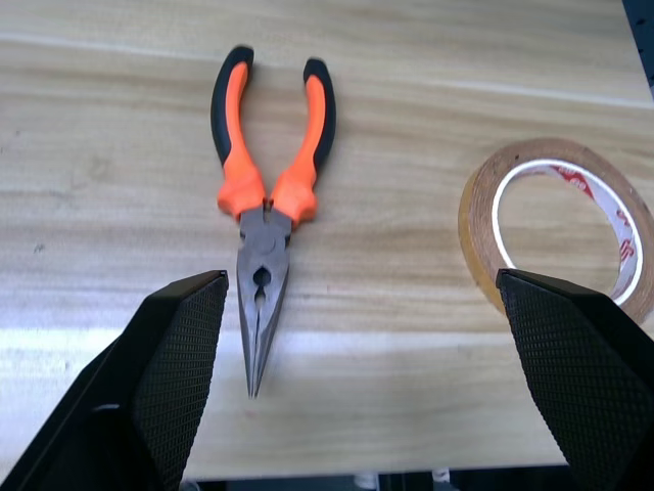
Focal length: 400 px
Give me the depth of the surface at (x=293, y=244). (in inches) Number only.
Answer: 7.4
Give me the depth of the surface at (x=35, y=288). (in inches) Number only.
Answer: 6.5
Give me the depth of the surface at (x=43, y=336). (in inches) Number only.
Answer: 6.3
